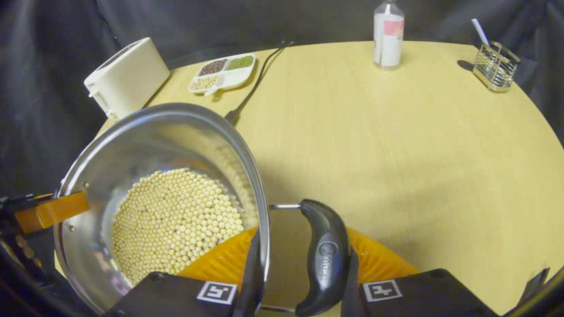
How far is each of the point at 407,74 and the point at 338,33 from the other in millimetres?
246

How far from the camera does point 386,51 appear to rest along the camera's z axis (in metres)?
0.353

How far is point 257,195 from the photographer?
0.128 metres

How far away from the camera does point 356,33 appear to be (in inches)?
18.98

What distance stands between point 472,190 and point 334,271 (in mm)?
261

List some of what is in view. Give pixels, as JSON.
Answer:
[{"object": "wire-mesh holder", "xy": [494, 65]}, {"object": "small clear bottle", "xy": [388, 29]}]

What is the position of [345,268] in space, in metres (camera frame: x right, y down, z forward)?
(0.030, 0.063, 0.095)

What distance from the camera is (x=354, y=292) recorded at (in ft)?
0.226

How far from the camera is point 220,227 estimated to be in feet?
0.623

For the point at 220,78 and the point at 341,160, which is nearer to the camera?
the point at 341,160

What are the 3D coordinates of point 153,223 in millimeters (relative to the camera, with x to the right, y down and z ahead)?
(-140, 84, 201)

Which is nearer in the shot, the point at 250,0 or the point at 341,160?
the point at 341,160

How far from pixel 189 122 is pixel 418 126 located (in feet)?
1.056

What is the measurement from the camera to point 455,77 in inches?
13.60

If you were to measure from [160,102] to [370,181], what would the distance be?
48.5 cm

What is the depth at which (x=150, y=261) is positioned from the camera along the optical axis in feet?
0.577

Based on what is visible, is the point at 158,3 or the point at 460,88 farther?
the point at 158,3

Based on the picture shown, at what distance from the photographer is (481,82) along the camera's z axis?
321 mm
